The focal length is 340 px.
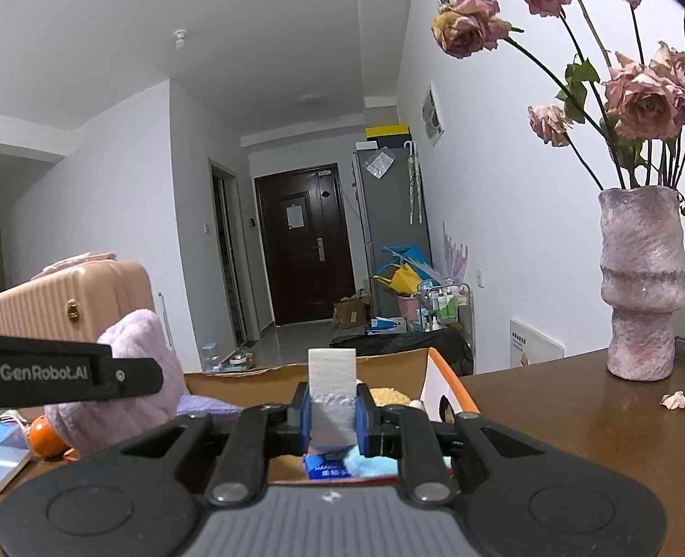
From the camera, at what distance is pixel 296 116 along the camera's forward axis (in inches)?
157.68

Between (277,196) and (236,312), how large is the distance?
1841 mm

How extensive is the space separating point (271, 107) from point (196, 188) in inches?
57.75

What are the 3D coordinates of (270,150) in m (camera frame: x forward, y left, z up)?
(4.567, 1.003, 1.828)

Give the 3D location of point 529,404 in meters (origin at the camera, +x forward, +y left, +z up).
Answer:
(0.331, -0.215, -0.139)

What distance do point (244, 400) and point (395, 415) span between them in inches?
13.86

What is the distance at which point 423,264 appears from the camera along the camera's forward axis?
2377mm

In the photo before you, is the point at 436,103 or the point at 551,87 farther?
the point at 436,103

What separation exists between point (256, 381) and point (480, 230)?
146.1 centimetres

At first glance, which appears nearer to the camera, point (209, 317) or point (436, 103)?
point (436, 103)

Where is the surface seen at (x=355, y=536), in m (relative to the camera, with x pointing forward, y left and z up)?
(0.042, -0.002, -0.039)

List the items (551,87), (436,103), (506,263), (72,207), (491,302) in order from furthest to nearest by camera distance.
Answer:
1. (72,207)
2. (436,103)
3. (491,302)
4. (506,263)
5. (551,87)

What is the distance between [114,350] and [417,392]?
0.334m

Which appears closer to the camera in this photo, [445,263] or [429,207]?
[445,263]

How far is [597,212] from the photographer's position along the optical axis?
65.9cm

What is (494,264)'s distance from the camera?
1.440 m

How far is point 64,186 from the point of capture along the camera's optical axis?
250.8 centimetres

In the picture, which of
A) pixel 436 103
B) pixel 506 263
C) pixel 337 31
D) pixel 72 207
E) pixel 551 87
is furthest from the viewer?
pixel 72 207

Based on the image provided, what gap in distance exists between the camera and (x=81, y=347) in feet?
0.274

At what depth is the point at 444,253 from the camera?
2.385 m

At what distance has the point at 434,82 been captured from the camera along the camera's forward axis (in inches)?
70.83

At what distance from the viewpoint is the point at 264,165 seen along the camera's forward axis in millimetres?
4604

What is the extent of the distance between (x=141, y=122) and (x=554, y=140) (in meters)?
3.136
